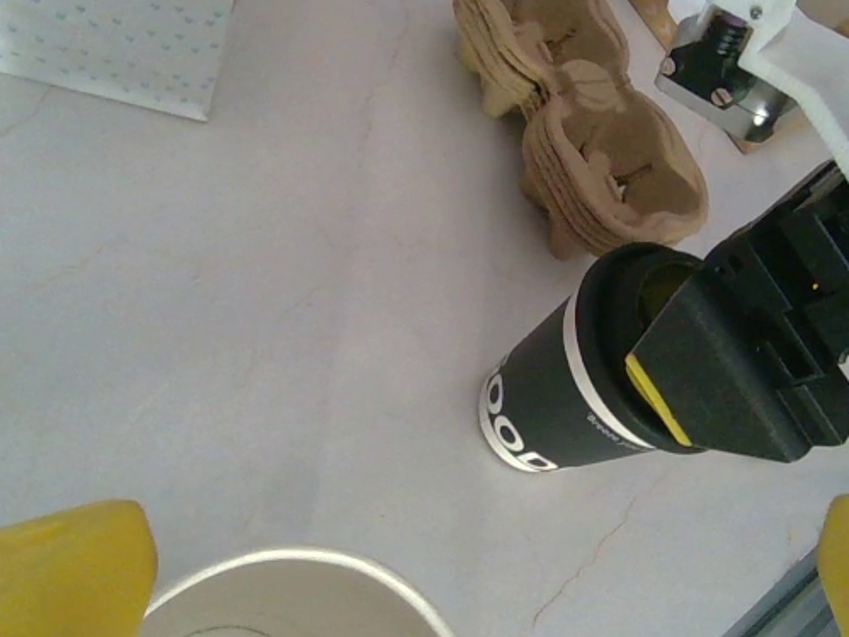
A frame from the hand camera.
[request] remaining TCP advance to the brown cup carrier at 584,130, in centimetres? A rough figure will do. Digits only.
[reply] 34
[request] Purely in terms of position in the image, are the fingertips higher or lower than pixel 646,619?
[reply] higher
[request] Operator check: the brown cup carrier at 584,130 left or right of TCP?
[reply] right
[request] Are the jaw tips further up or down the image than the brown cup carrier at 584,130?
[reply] down
